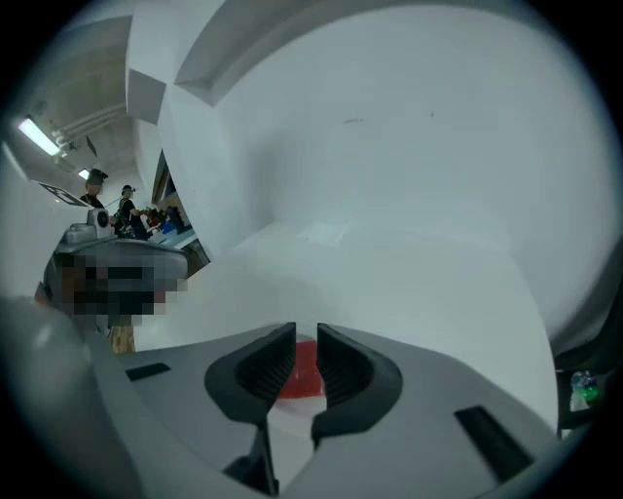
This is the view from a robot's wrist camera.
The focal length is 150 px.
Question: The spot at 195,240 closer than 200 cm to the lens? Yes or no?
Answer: Yes

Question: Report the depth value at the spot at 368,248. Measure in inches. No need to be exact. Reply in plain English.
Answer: Seen from the camera, the spot at 368,248 lies at a depth of 13 in.

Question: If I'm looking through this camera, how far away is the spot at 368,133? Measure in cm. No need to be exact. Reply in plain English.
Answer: From where the picture was taken, the spot at 368,133 is about 27 cm away.

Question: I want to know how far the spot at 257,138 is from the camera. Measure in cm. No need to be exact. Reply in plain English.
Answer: The spot at 257,138 sits 42 cm from the camera.

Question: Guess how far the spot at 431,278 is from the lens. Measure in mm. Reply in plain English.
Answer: From the lens, the spot at 431,278 is about 221 mm away.

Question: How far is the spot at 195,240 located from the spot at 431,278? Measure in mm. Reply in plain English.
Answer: The straight-line distance between the spot at 195,240 and the spot at 431,278 is 1284 mm.

